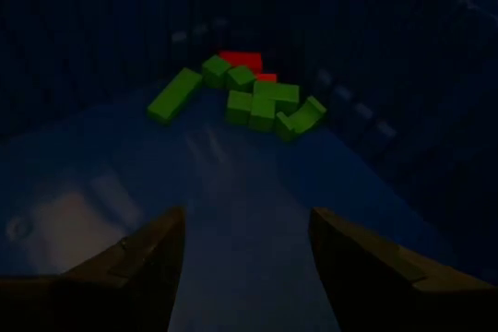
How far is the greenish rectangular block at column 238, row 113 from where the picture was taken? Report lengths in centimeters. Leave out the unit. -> 38.0
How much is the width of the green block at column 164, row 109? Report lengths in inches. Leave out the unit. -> 1.3
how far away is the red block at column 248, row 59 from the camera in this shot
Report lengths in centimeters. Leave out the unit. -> 43.2
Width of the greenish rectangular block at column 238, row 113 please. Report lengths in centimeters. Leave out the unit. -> 3.1
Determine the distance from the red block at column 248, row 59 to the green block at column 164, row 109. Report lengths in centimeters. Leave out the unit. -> 15.1
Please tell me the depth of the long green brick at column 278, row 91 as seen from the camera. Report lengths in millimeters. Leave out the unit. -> 390
